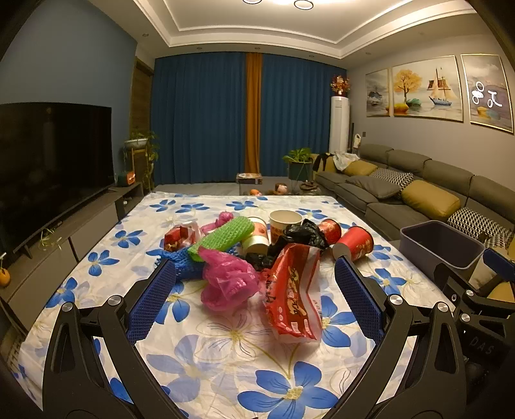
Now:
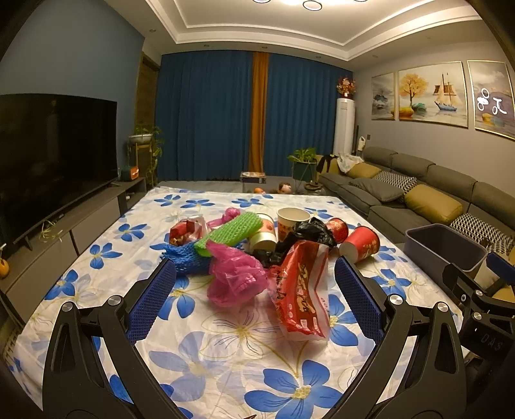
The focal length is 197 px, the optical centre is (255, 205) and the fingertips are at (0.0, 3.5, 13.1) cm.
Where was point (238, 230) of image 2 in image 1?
[229, 235]
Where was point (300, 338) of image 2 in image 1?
[291, 341]
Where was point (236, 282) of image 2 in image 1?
[227, 286]
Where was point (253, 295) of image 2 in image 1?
[245, 298]
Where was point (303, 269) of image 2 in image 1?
[294, 272]
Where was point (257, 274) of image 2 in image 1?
[247, 278]
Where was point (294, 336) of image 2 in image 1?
[285, 338]
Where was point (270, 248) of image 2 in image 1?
[262, 251]
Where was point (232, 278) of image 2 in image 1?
[224, 283]
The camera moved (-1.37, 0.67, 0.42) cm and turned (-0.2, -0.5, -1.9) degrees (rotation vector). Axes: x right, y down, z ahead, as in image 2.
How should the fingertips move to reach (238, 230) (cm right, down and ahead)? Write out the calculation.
Match in image 1: (229, 235)
Lens distortion: small
With the camera's turn undone = (229, 235) rotated by (0.2, 0.5, 1.9) degrees = (230, 233)
Shift in x = 230 − 238 = -8 px, too small to triangulate
Depth ≈ 33.4 cm
Right of the camera = (x − centre x) × depth ÷ focal length = (238 − 255) × 33.4 ÷ 197 = -2.9 cm
Down from the camera = (y − centre y) × depth ÷ focal length = (230 − 205) × 33.4 ÷ 197 = 4.2 cm
From the fingertips = (right, down, depth) − fingertips = (-2.9, 4.2, 33.4) − (0.0, 3.5, 13.1) = (-2.9, 0.7, 20.3) cm
Would the fingertips close on that exact spot? no
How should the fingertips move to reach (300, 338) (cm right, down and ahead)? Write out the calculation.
Match in image 1: (291, 341)
Lens distortion: too large to triangulate
Depth ≈ 18.8 cm
Right of the camera ≈ 5.3 cm
Down from the camera ≈ 15.7 cm
From the fingertips = (right, down, depth) − fingertips = (5.3, 15.7, 18.8) − (0.0, 3.5, 13.1) = (5.3, 12.2, 5.7) cm
Would the fingertips close on that exact spot? no
